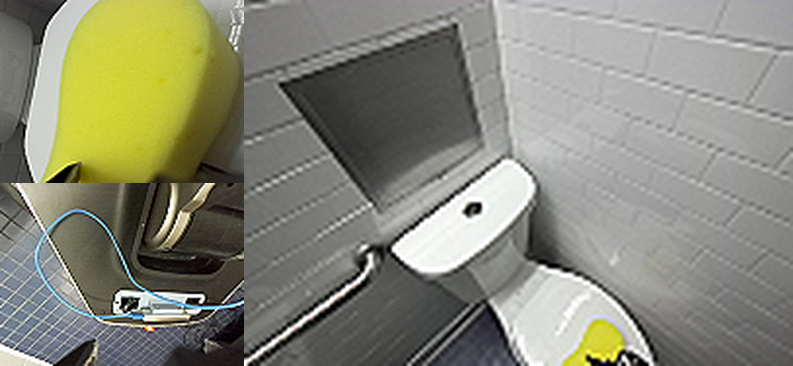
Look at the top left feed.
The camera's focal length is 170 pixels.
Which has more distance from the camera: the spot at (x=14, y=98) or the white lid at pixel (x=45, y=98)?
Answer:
the spot at (x=14, y=98)
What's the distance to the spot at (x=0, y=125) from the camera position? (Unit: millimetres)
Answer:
approximately 402 millimetres
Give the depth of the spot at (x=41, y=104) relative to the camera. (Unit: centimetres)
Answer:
approximately 29.3 centimetres
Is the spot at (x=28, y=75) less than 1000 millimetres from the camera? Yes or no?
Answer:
yes
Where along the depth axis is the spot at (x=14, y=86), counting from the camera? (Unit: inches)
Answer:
approximately 15.4 inches
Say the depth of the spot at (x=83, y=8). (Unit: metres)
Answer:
approximately 0.253 metres
